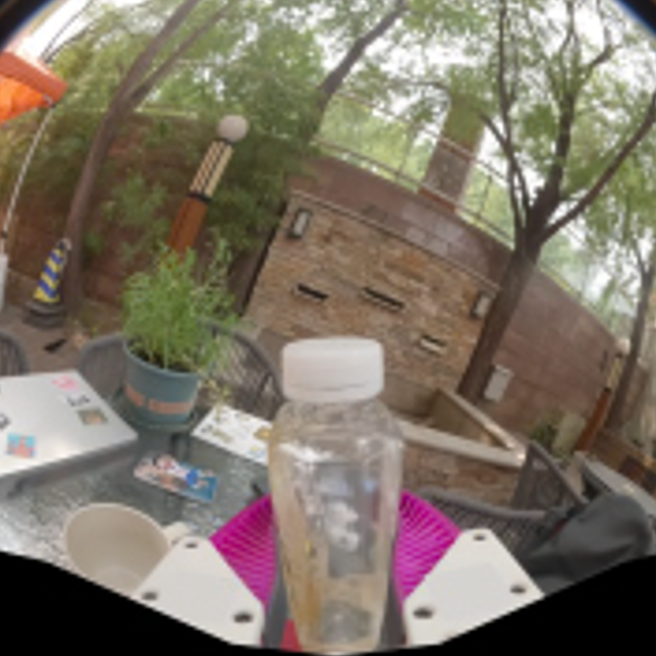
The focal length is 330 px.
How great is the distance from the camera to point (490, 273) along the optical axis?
353.0cm

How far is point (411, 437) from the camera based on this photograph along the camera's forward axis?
1715 mm

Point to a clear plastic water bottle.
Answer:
[333, 486]

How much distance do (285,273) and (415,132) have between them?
222.2 centimetres

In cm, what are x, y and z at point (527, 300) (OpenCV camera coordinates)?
(251.7, -41.3, 357.3)

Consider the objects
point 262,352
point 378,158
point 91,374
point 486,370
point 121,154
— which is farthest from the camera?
point 486,370

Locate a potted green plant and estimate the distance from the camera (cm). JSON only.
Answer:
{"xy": [177, 329], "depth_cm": 43.1}

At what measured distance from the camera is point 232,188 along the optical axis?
8.244 feet

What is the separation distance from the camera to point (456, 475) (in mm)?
1792

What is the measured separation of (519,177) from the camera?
309.3 cm

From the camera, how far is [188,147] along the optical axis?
2366mm

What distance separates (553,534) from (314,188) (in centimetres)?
332.6

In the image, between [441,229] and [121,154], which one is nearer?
[121,154]

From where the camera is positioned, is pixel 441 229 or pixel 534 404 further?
pixel 534 404

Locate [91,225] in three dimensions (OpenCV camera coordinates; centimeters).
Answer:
(-235.9, -109.4, 247.1)

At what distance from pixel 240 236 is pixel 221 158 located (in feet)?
2.59

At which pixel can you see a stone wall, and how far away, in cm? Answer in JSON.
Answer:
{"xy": [385, 262], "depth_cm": 333.3}

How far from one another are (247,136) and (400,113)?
5.950ft

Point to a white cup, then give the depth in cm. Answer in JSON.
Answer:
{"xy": [113, 542], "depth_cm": 17.6}

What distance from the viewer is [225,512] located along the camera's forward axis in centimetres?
34.2

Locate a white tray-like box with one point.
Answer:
[31,423]

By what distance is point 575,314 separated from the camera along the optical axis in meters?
3.73
